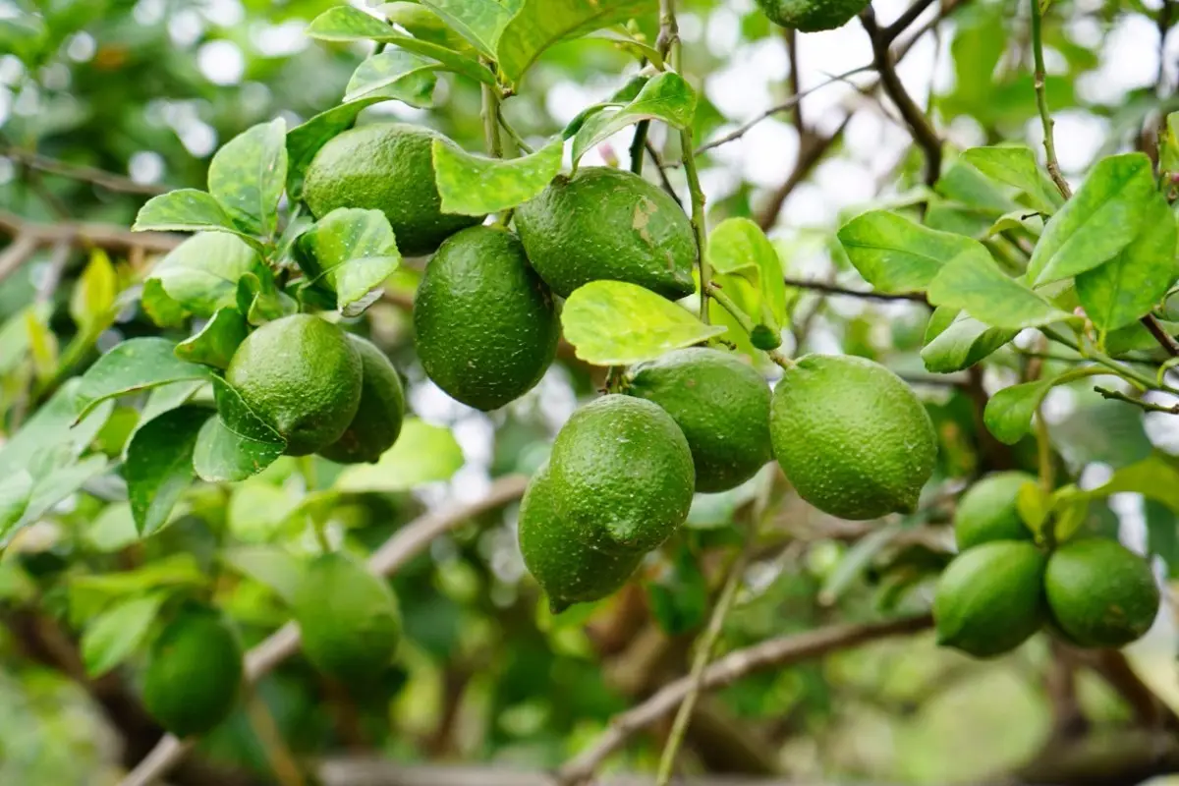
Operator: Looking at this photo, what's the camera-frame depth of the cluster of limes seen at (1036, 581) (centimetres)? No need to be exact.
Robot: 75 centimetres
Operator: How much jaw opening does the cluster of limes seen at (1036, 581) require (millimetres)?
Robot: 94 millimetres
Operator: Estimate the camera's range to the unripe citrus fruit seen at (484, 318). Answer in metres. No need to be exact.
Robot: 0.59 metres
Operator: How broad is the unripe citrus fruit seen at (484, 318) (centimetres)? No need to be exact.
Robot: 5 centimetres
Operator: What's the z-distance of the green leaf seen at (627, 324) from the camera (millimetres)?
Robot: 541 millimetres
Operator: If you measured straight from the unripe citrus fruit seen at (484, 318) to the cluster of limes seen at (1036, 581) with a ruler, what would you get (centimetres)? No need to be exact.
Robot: 31 centimetres
